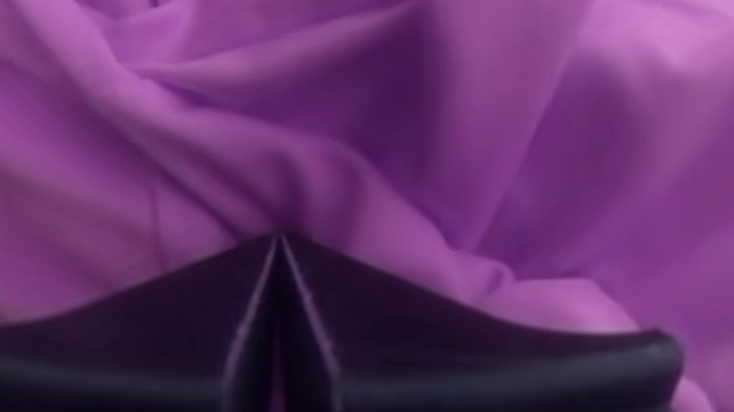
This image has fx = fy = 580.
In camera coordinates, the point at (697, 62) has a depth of 0.088m.
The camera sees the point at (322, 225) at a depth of 0.103m.
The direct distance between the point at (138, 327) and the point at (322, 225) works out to 0.052m.
